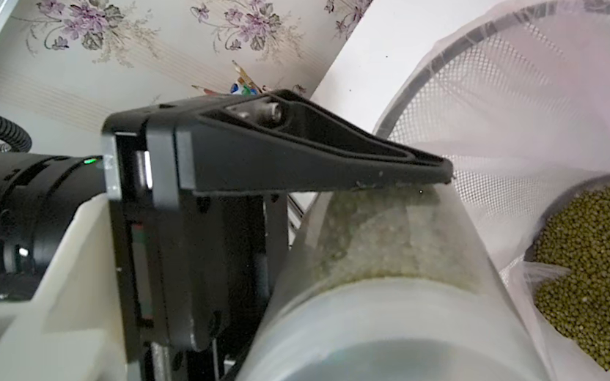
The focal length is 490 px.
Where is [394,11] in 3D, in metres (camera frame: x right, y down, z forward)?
(0.133, -0.246, 0.693)

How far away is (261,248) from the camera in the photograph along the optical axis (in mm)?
190

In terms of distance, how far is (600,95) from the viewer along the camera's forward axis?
27.1 centimetres

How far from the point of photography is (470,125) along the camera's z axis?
12.60 inches

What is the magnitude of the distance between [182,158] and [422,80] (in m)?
0.19

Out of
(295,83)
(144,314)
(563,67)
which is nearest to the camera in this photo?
(144,314)

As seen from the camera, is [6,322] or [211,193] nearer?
[6,322]

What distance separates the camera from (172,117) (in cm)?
15.2

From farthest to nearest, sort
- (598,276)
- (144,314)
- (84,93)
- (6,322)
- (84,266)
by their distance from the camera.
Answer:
(84,93) > (598,276) > (144,314) > (84,266) > (6,322)

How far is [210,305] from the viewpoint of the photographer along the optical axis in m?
0.17

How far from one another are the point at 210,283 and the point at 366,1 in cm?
70.9

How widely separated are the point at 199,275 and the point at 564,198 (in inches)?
16.26

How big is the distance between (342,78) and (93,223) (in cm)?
61.9

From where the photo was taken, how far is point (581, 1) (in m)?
0.23

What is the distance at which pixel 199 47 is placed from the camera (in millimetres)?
704

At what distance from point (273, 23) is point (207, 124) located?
2.041 ft

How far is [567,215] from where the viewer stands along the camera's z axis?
1.491 ft

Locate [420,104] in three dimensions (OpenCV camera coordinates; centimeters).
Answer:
(7.6, -5.2, 30.8)

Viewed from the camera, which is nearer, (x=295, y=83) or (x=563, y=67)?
(x=563, y=67)

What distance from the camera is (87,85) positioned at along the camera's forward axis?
662 millimetres

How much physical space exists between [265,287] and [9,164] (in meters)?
0.11

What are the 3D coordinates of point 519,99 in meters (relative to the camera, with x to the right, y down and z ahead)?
(0.143, -0.056, 0.303)

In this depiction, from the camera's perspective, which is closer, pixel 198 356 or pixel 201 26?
pixel 198 356
